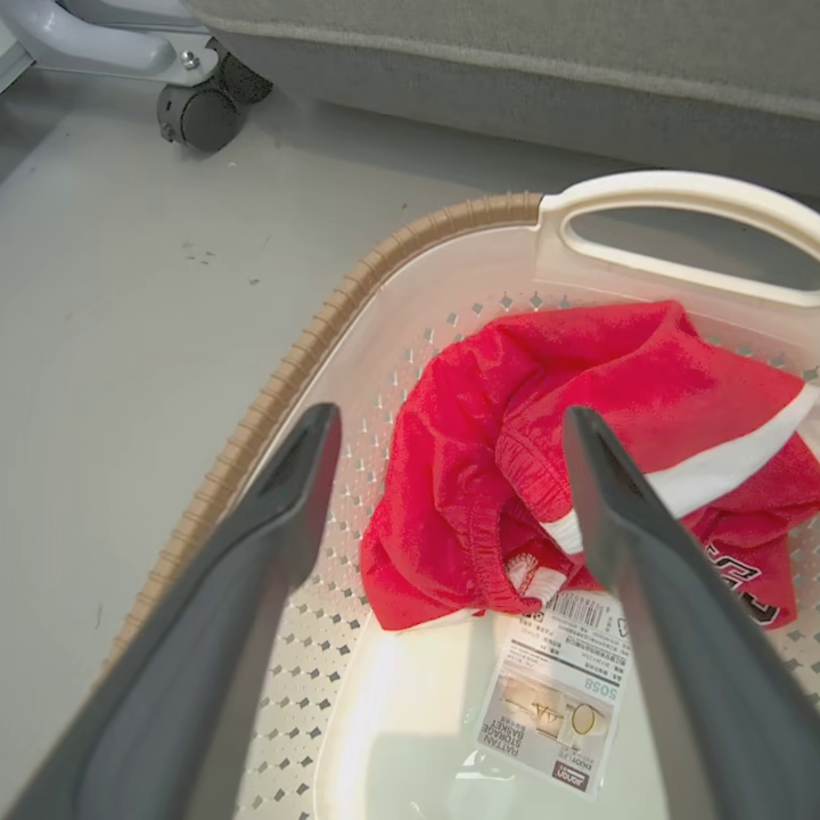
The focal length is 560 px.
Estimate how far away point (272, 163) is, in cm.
46.4
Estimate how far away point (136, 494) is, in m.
0.346
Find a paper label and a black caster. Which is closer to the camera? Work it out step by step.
Paper label: at (556, 707), depth ≈ 26.0 cm
Black caster: at (202, 114), depth ≈ 45.8 cm
Compare the depths: 26.0 < 45.8
Closer to the camera: paper label
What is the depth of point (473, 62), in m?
0.312
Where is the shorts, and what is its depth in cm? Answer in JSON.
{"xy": [621, 377], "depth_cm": 21.1}
